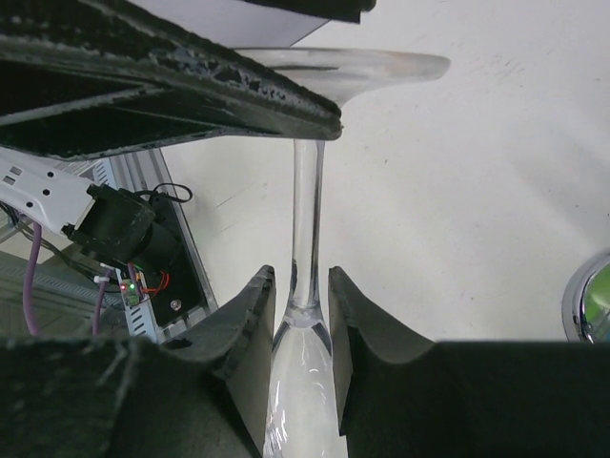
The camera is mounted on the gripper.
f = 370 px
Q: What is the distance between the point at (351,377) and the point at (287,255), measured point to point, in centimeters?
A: 38.0
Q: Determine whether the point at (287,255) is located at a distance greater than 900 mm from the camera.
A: no
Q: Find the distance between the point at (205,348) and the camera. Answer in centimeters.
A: 7.0
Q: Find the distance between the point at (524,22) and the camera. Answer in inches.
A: 19.3
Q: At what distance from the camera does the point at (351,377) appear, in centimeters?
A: 7.8
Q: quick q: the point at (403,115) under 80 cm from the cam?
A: yes
